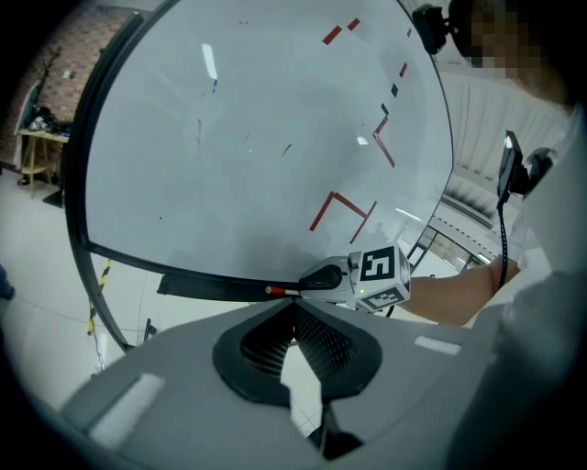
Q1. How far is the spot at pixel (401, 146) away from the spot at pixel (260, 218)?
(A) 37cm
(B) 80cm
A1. A

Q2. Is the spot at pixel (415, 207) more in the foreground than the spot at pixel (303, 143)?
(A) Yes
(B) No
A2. B

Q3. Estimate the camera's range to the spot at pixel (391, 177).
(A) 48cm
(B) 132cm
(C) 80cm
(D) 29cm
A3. D

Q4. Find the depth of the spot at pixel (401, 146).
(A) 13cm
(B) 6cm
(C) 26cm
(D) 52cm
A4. C

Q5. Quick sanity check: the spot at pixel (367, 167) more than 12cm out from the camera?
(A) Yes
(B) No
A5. A

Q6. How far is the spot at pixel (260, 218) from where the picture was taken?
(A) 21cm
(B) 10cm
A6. A

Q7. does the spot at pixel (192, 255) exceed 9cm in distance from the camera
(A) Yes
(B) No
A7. A

